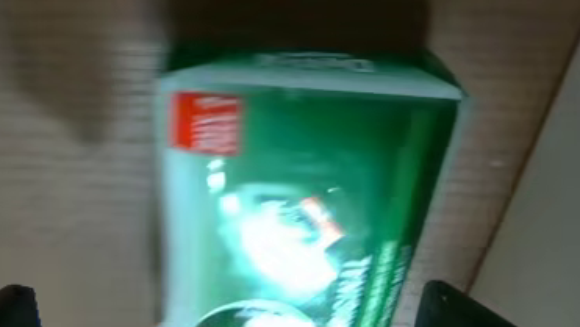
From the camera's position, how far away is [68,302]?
0.14 m

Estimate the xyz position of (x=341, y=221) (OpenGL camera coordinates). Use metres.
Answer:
(0.009, -0.010, -0.097)

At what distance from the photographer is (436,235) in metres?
0.14

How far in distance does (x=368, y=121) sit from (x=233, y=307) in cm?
4.8

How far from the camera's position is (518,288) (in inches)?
6.13

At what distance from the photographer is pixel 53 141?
0.374 ft

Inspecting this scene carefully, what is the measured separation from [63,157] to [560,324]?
0.15 m

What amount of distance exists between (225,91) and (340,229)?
3.4 centimetres

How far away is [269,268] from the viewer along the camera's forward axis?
10.1 centimetres

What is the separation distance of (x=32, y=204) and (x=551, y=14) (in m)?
0.13

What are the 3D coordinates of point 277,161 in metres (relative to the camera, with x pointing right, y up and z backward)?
(-0.002, 0.000, -0.090)

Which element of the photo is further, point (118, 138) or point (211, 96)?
point (118, 138)

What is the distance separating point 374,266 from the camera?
0.338 feet

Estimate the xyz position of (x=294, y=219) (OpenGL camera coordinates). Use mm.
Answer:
(0, -10, -96)

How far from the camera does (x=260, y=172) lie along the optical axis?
0.09m

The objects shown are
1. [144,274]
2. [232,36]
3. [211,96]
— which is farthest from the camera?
[144,274]

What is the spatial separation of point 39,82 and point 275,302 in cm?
7.0

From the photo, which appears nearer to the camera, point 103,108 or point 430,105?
point 430,105

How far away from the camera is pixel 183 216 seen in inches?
3.71

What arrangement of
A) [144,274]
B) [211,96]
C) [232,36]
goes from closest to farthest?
[211,96] < [232,36] < [144,274]

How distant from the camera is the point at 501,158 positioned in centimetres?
13.1

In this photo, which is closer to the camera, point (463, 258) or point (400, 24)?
point (400, 24)
